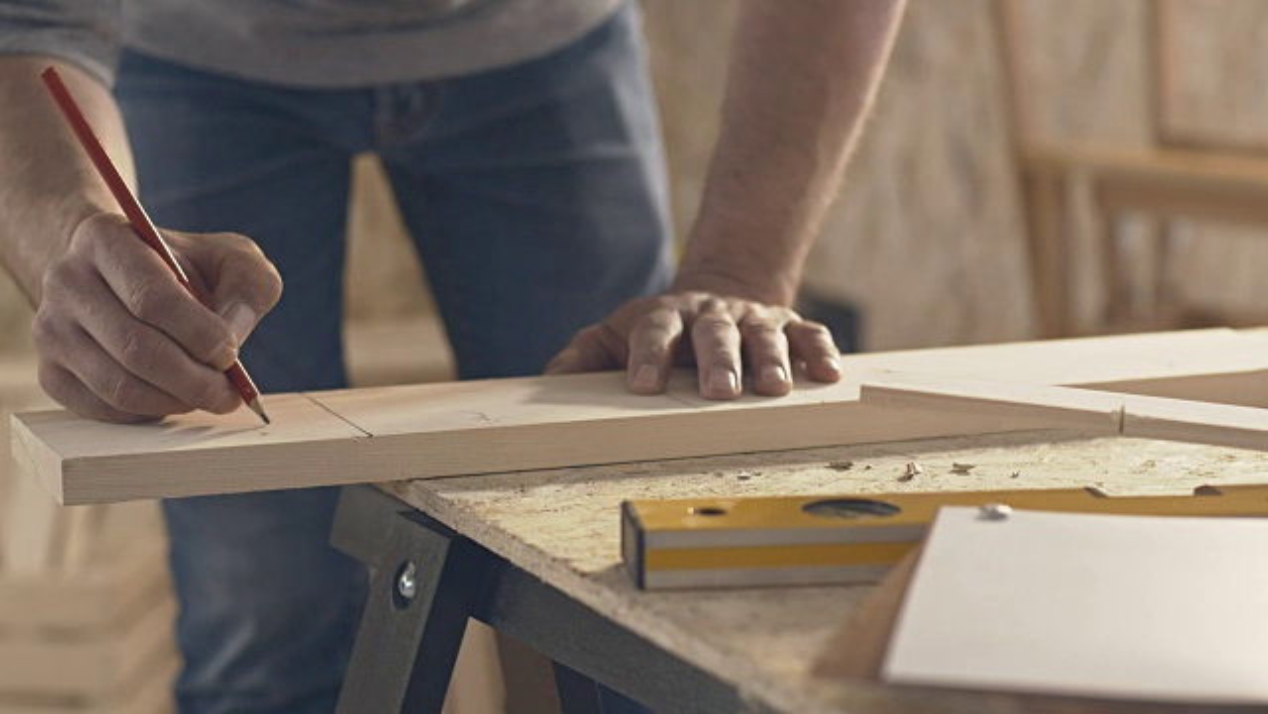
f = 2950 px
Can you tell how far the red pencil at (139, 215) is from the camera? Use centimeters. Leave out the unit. 119.3
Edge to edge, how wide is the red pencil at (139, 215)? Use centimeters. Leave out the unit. 0.7
